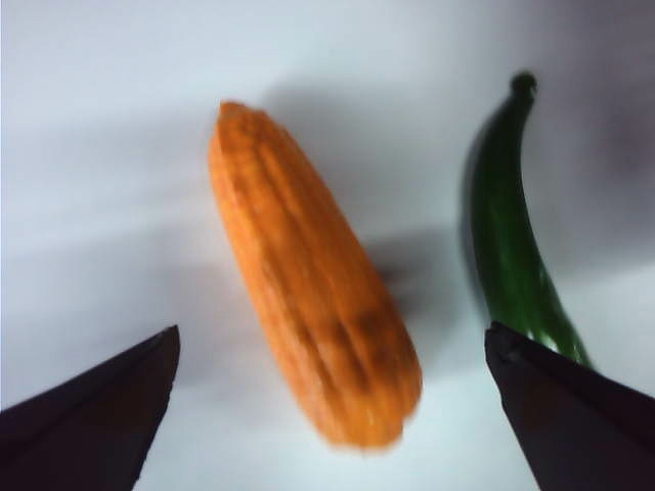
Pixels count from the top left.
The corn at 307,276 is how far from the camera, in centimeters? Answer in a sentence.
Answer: The corn at 307,276 sits about 14.7 centimetres away.
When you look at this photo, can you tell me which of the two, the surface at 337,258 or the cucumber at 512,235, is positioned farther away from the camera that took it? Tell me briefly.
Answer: Looks like the cucumber at 512,235.
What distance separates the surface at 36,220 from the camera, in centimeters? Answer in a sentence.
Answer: It's roughly 19.4 centimetres from the lens.
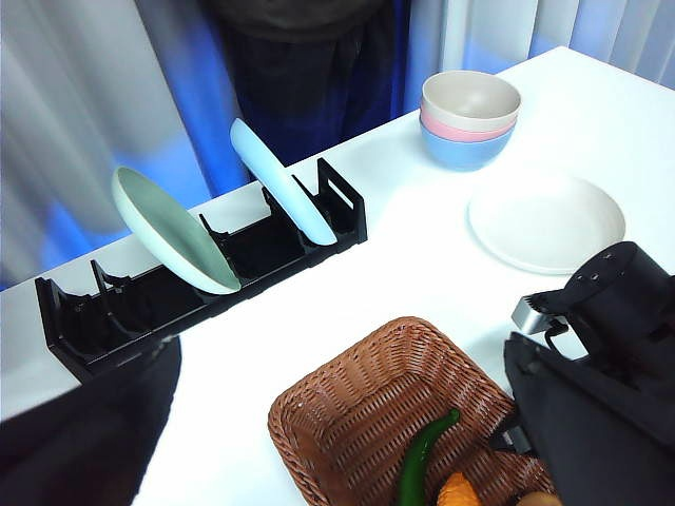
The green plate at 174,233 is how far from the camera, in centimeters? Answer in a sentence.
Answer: The green plate at 174,233 sits about 56.0 centimetres away.
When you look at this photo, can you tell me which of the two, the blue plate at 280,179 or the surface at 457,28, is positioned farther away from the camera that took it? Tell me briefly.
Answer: Looks like the surface at 457,28.
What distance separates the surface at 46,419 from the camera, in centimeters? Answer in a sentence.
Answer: It's roughly 8.6 centimetres from the lens.
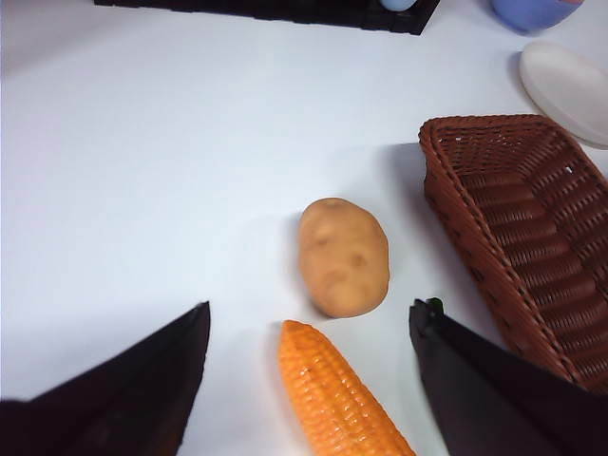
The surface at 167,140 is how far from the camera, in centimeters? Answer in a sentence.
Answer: The surface at 167,140 sits about 36.0 centimetres away.
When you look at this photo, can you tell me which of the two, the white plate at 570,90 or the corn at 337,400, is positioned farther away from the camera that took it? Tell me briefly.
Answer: Looks like the white plate.
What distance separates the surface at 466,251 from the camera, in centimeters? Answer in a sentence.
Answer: It's roughly 35.2 centimetres from the lens.
